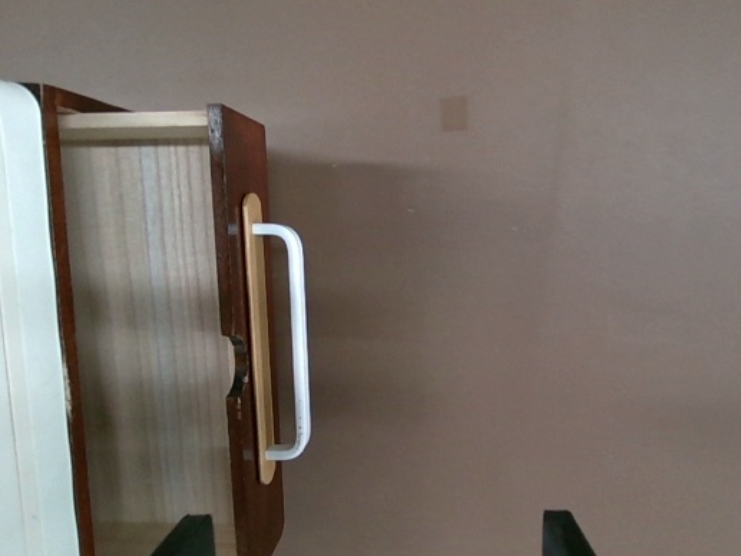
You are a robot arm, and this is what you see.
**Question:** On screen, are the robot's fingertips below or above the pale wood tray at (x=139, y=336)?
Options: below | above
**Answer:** below

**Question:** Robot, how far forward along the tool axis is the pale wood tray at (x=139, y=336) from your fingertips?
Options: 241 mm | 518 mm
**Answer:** 241 mm

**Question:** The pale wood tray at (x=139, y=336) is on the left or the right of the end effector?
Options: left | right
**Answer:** left

